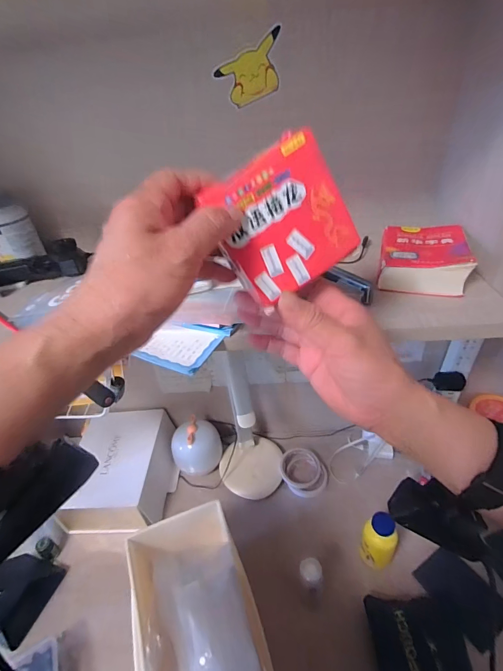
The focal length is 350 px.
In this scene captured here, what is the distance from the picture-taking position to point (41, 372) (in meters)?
0.169

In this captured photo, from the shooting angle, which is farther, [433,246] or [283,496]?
[283,496]

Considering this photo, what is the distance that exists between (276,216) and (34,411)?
0.593ft

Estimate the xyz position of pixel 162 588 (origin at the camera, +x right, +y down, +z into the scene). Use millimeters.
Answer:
(-136, 387, 530)

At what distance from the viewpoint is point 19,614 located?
2.041 feet

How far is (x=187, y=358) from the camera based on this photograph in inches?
14.15

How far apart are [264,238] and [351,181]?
0.372 meters

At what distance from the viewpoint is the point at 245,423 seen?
2.216ft

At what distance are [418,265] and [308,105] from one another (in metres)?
0.273

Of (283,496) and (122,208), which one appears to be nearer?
(122,208)

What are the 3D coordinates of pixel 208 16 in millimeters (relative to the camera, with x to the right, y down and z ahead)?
(-53, -390, 423)

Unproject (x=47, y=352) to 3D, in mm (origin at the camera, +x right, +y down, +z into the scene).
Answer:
(-99, 8, 169)

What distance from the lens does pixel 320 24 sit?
1.396 ft

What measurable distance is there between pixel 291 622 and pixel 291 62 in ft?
2.867

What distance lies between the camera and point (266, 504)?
738mm

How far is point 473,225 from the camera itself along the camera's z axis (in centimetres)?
44.7

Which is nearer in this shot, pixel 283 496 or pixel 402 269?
pixel 402 269

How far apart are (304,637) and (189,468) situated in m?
0.378

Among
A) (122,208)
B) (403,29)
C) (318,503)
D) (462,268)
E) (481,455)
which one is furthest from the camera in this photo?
(318,503)

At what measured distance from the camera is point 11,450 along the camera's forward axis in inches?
7.07

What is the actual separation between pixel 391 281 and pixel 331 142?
23.7 cm

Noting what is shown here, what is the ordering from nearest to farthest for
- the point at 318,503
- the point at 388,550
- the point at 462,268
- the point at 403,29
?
the point at 462,268 < the point at 403,29 < the point at 388,550 < the point at 318,503

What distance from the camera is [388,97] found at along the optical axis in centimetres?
47.2
